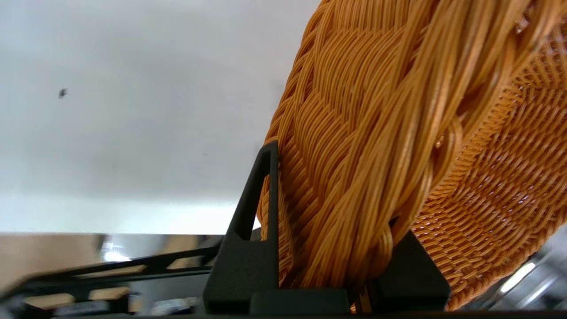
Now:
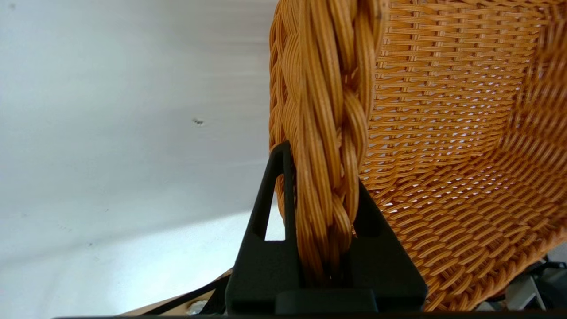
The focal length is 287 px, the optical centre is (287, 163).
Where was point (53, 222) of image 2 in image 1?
[199, 124]
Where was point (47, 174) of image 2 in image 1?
[222, 85]
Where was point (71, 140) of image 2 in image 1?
[252, 67]
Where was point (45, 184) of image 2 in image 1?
[216, 91]
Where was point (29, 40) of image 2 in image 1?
out of view
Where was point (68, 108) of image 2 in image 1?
[265, 45]
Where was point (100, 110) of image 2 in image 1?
[280, 55]
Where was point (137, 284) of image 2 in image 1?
[206, 209]
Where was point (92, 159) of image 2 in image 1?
[253, 87]
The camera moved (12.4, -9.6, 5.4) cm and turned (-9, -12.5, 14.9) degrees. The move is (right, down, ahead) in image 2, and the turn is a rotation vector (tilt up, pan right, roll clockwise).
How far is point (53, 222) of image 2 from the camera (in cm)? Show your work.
Match in image 1: (199, 124)
Lens distortion: small
With the camera's turn undone = (199, 124) rotated by (9, 12.5, -14.9) degrees = (250, 96)
Disparity in x = 250 - 53 = 197 px
Pixels from centre = 250 - 287 = -37 px
Depth = (focal length · move right - pixels from centre · move ahead) / disparity = (287 · 12.4 - (-37) · 5.4) / 197 = (3558.8 - (-199.8)) / 197 = 3758.6 / 197 = 19.1 cm
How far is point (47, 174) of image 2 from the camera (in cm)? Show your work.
Match in image 1: (222, 85)
Lens distortion: small
With the camera's turn undone = (222, 85) rotated by (9, 12.5, -14.9) degrees = (259, 50)
Disparity in x = 259 - 47 = 212 px
Pixels from centre = 259 - 287 = -28 px
Depth = (focal length · move right - pixels from centre · move ahead) / disparity = (287 · 12.4 - (-28) · 5.4) / 212 = (3558.8 - (-151.2)) / 212 = 3710 / 212 = 17.5 cm
